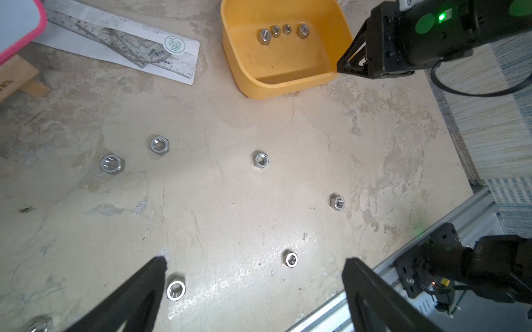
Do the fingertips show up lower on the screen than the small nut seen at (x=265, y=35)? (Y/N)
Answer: Y.
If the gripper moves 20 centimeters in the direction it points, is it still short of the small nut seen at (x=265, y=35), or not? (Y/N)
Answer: Y
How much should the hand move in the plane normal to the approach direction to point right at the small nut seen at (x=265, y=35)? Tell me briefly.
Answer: Shift 1.3 centimeters to the right and 12.9 centimeters up.
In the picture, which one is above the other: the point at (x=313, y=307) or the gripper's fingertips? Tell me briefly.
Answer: The gripper's fingertips appear above the point at (x=313, y=307) in the picture.
